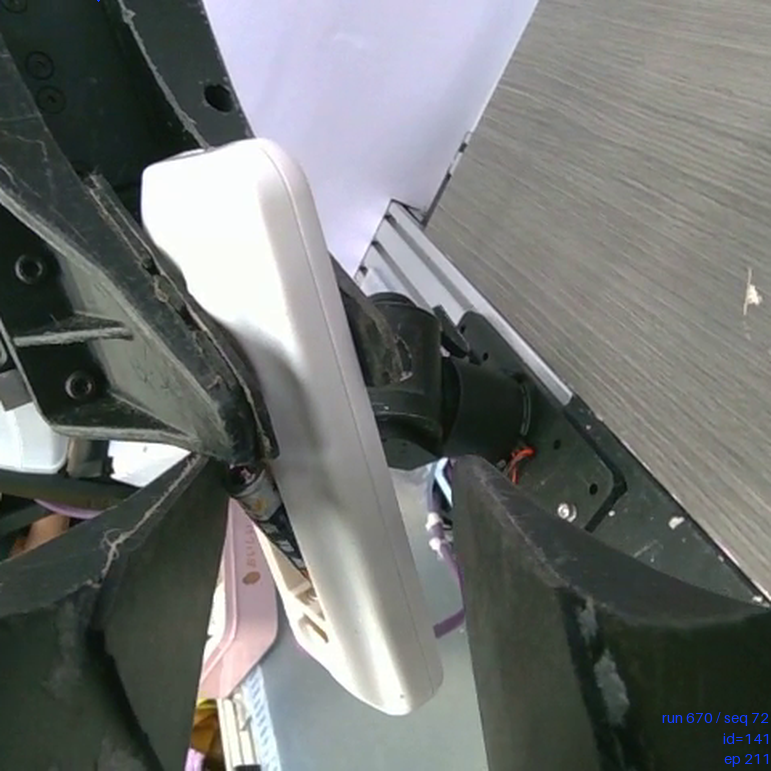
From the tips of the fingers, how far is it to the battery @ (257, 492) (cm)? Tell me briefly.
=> Straight-line range from the fingertips to the battery @ (257, 492): 1.8 centimetres.
